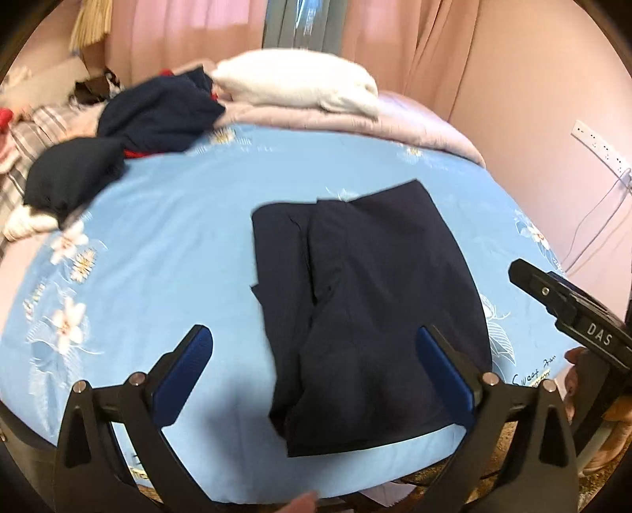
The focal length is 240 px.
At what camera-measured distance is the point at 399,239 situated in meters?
0.277

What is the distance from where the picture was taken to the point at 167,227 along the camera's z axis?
1.136 feet

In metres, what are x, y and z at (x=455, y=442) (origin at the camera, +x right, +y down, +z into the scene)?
(0.160, 0.214, 0.184)

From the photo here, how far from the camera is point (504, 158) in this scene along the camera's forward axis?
96.1 cm

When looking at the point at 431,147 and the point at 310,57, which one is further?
the point at 431,147

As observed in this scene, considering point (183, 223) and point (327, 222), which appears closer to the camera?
point (327, 222)

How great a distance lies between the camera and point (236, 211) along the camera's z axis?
1.280 ft

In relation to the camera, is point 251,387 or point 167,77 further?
point 167,77

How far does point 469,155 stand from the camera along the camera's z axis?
2.512 ft

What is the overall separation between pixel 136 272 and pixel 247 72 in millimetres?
656

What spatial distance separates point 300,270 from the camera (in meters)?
0.256

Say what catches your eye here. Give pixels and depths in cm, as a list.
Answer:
- white pillow [300, 85]: 58.6 cm
- folded navy garment [379, 300]: 23.0 cm
- bed [166, 221]: 35.4 cm

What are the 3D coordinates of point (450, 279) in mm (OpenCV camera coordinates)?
(153, 25, 249)

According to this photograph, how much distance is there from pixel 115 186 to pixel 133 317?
1.211ft

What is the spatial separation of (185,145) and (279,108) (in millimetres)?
309

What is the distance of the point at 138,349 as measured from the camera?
21.3cm

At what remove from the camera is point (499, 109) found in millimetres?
898

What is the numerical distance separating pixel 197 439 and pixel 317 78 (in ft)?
2.753
